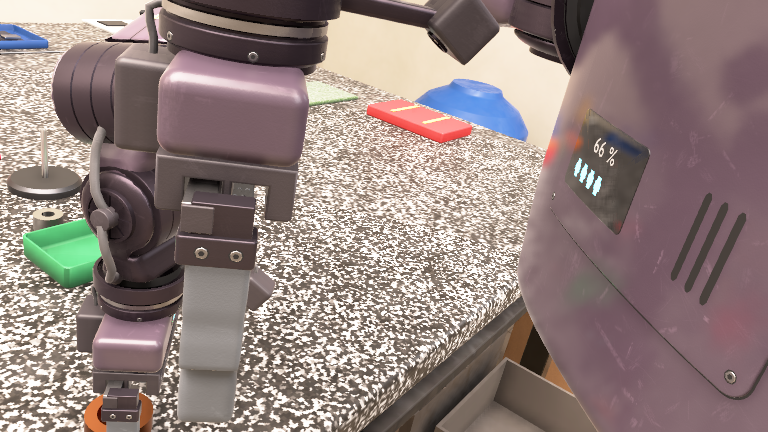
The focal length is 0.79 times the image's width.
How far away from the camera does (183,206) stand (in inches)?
7.58

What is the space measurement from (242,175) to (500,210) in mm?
1027

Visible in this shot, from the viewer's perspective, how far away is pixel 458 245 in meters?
1.017

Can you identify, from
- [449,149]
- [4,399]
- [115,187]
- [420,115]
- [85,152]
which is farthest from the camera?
[420,115]

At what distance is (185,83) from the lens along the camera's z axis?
19.0 cm

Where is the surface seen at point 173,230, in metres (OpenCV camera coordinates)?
(-0.150, 0.010, 0.437)

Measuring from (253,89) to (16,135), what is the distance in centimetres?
107.0

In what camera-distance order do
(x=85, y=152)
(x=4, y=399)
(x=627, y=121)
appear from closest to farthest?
(x=627, y=121) < (x=4, y=399) < (x=85, y=152)

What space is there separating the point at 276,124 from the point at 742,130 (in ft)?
0.509

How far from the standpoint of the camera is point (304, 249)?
0.904 m

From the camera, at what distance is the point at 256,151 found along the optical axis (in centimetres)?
20.3

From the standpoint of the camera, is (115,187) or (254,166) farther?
(115,187)

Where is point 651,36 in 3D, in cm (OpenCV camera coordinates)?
(11.2, -7.5, 25.8)

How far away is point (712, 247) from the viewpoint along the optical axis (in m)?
0.213

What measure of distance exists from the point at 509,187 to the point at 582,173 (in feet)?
3.421

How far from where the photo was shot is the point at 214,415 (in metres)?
0.235

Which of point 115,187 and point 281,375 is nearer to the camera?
point 115,187

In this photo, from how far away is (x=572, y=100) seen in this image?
338 mm

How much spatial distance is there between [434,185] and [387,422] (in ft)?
2.111

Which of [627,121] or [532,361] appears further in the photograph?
[532,361]

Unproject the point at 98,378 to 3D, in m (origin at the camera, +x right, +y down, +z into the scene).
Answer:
(-0.207, 0.118, 0.444)

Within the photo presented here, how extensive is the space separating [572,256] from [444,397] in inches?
43.11

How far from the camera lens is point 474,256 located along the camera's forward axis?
992mm
